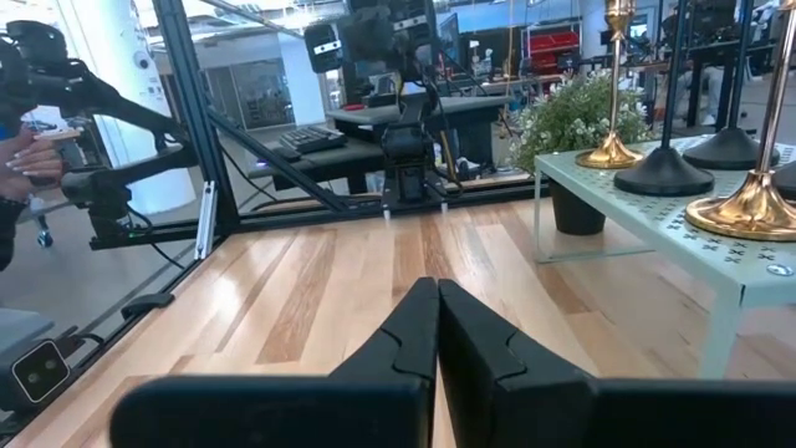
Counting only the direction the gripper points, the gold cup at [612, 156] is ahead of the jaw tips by 30 cm.
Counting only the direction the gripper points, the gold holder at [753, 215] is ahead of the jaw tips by 12 cm.
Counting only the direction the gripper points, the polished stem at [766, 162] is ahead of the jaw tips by 13 cm.
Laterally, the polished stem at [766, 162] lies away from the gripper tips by 20 cm to the right.
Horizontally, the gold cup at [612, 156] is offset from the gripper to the right.
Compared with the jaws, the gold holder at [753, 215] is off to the right.
